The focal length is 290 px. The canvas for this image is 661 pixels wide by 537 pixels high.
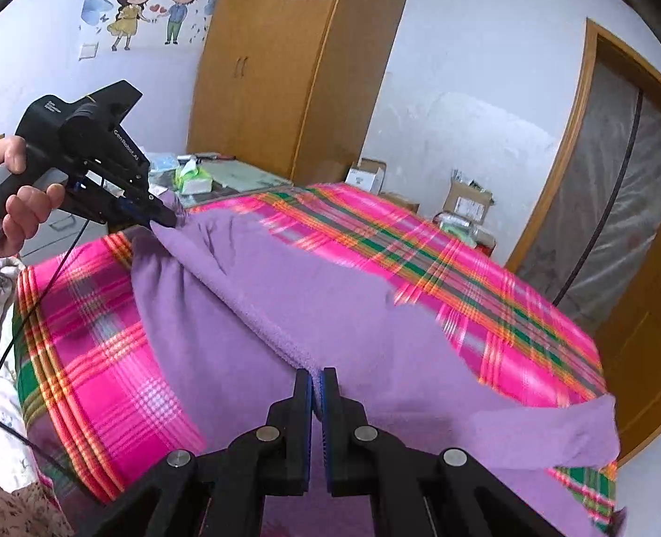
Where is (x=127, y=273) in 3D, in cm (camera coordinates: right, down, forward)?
(-22.8, 0.0, 26.6)

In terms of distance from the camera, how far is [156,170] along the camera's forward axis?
915 millimetres

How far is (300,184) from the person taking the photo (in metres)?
1.229

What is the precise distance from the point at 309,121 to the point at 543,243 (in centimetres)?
138.8

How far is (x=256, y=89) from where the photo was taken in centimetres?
105.0

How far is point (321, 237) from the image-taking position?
0.442m

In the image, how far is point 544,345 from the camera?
1.200 ft

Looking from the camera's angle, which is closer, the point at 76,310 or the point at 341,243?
the point at 76,310

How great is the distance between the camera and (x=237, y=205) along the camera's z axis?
1.536ft

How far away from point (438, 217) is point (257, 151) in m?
0.862

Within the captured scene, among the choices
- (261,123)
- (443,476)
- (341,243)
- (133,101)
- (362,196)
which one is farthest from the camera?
(261,123)

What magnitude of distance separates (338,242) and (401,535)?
41.6cm

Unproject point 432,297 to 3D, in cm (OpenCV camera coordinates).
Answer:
(14.1, 3.8, 38.0)

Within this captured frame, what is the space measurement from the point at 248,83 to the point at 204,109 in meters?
0.364

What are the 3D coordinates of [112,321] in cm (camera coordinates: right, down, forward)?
(-20.3, 4.4, 20.8)

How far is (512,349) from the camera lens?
33.2 cm

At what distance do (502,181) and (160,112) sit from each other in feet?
5.826

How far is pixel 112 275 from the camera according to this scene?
25.6cm

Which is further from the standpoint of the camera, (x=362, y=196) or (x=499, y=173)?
(x=499, y=173)

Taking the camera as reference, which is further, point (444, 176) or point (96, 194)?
point (444, 176)

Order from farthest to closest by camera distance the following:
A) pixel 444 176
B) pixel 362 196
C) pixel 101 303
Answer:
pixel 444 176, pixel 362 196, pixel 101 303

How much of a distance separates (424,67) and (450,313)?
1394 mm

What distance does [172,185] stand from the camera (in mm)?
811
